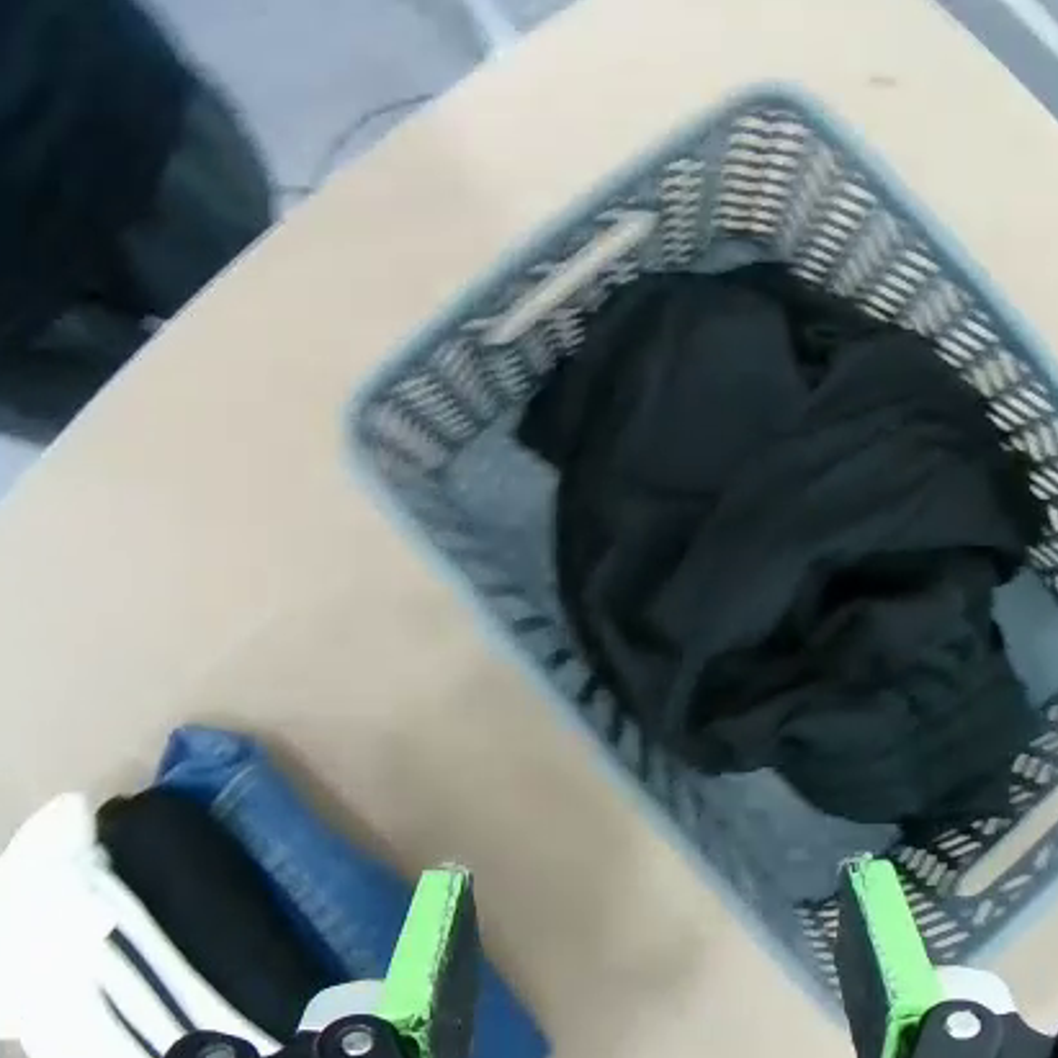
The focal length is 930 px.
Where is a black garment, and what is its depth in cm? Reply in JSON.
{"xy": [796, 505], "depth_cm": 29.9}
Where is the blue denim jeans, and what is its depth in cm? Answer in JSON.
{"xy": [343, 897], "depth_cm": 36.6}
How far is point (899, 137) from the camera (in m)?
0.44
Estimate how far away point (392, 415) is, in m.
0.33
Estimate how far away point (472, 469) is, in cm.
42.7
